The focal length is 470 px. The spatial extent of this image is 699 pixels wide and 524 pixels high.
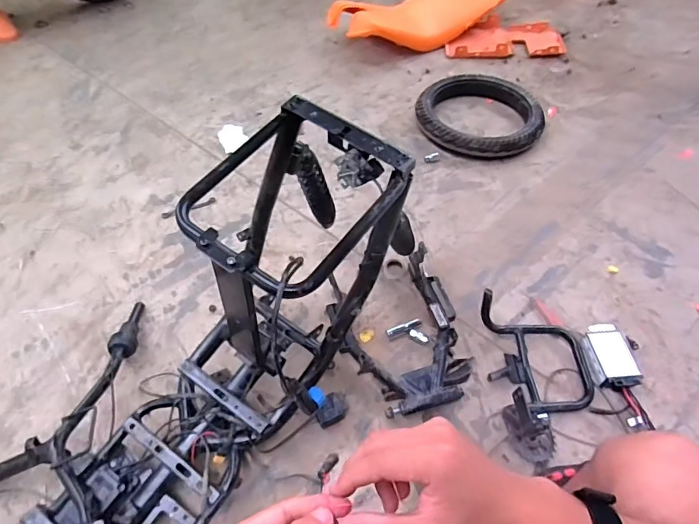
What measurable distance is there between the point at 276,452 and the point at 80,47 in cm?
166.4

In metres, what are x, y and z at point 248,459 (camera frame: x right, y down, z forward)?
(-0.172, 0.335, 0.792)

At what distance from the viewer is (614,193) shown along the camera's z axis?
1262mm

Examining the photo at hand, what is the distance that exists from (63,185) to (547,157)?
1334mm

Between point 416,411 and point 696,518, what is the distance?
540mm

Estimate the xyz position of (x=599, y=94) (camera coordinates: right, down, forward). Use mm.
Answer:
(882, -590, 1645)

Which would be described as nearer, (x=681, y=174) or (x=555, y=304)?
(x=555, y=304)

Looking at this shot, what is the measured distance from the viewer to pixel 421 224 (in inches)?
45.97

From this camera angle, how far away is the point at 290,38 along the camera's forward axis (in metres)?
1.727

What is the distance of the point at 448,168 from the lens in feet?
4.251

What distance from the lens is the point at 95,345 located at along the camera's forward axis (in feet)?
3.161

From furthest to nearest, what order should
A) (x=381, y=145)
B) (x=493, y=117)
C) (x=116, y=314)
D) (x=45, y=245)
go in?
1. (x=493, y=117)
2. (x=45, y=245)
3. (x=116, y=314)
4. (x=381, y=145)

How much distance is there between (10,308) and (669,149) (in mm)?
1760

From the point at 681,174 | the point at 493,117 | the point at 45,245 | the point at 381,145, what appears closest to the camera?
the point at 381,145

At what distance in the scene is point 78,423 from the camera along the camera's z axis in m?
0.800

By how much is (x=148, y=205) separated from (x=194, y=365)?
1.836 feet

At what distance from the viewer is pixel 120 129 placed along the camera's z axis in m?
1.400

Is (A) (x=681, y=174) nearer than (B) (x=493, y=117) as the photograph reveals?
Yes

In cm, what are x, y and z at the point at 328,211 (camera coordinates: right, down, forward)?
(-4.3, -10.4, 96.3)

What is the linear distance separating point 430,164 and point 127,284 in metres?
0.836

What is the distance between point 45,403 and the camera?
2.854ft

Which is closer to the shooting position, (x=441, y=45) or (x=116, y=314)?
(x=116, y=314)

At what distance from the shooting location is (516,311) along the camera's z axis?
3.288ft
